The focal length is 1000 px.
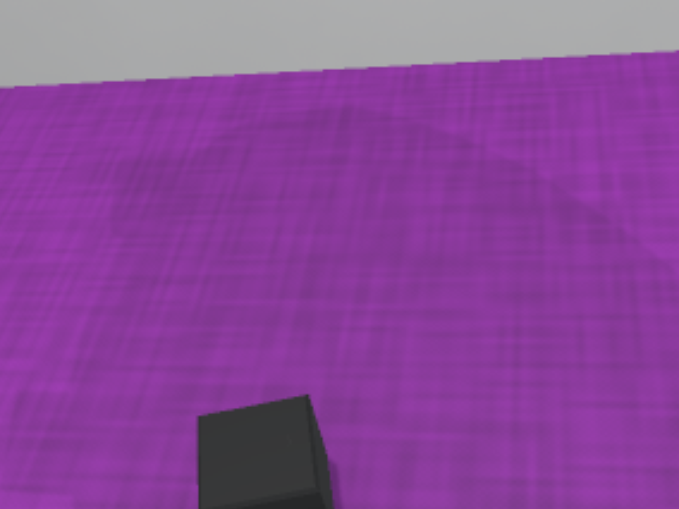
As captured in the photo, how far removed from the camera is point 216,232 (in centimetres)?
32.5

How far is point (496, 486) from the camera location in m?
0.242

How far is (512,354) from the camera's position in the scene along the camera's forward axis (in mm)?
270

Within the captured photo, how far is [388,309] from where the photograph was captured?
28.9 cm

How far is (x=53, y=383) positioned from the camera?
0.290 metres

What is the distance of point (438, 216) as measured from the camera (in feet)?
1.027

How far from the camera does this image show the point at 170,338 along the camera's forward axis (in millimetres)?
295

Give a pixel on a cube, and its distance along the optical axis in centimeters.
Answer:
(264, 483), 22.1 centimeters

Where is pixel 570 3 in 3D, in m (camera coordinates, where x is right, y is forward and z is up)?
(0.110, 0.474, 0.120)

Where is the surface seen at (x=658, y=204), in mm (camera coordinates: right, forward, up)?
(97, 301, 15)

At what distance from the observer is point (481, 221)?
0.308 metres
